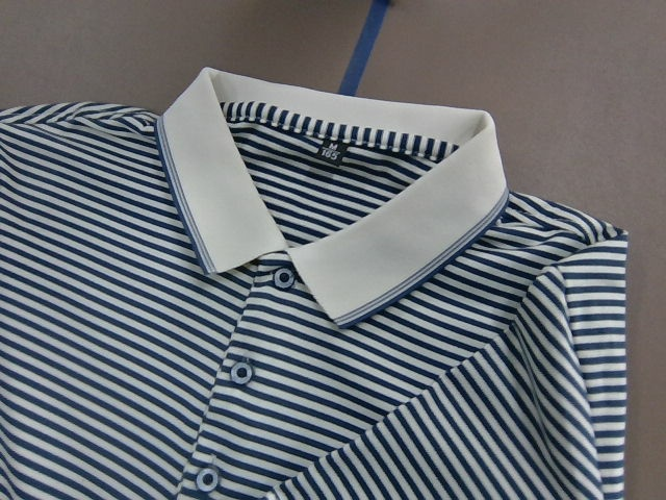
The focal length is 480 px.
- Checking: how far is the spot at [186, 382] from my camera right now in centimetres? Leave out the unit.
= 23.3
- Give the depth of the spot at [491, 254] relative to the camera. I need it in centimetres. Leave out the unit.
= 23.5
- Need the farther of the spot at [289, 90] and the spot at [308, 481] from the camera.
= spot at [289, 90]
